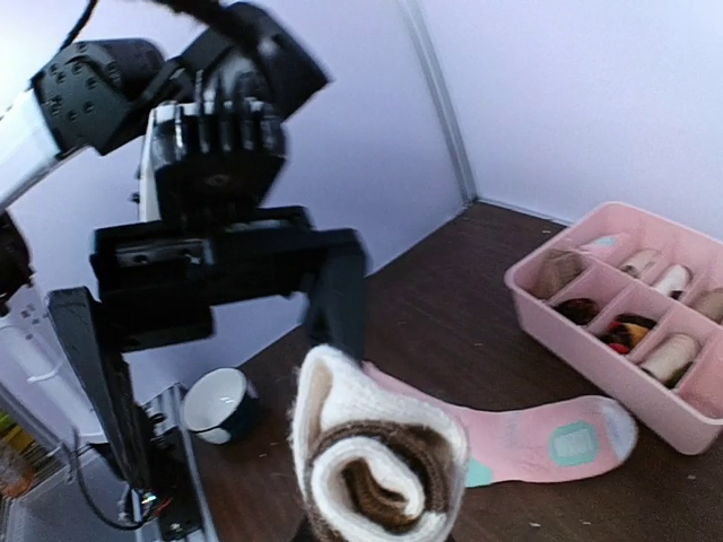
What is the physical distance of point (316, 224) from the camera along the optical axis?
67.8cm

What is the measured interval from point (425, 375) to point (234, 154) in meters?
0.418

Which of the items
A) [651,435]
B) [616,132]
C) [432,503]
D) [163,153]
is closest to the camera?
[432,503]

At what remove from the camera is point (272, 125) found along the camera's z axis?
108 millimetres

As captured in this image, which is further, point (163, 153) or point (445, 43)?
point (445, 43)

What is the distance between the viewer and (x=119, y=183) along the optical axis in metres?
0.491

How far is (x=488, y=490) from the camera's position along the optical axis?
1.045 ft

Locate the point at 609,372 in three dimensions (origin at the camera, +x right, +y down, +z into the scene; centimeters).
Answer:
(23.9, 10.2, 31.7)

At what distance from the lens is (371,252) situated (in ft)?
2.451

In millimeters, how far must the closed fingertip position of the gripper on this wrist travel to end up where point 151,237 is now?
127

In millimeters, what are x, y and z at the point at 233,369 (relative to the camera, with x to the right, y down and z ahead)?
(-190, 144, 511)

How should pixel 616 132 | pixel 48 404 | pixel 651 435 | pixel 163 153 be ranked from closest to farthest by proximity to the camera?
pixel 163 153
pixel 651 435
pixel 616 132
pixel 48 404

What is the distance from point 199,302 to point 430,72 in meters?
0.684

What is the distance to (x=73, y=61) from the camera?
0.510 feet

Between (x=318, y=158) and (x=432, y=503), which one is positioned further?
(x=318, y=158)

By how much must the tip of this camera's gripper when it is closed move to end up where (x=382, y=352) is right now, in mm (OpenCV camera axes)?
(20, 64, 438)

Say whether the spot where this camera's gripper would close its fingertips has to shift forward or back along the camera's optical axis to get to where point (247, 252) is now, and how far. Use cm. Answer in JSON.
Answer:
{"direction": "forward", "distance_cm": 6.5}

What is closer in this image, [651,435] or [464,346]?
[651,435]

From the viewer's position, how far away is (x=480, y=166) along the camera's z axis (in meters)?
0.757

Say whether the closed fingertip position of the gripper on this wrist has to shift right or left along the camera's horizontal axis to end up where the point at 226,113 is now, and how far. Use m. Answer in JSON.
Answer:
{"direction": "left", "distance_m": 0.042}

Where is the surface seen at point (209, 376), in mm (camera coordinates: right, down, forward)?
(-233, 160, 520)

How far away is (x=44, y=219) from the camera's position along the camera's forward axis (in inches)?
17.32

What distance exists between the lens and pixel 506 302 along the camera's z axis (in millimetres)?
520

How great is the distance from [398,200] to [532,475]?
0.562 meters

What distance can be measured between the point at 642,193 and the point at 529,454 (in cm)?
41.3

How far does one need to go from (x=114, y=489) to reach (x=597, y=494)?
2.161 feet

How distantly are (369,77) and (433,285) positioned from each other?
0.388m
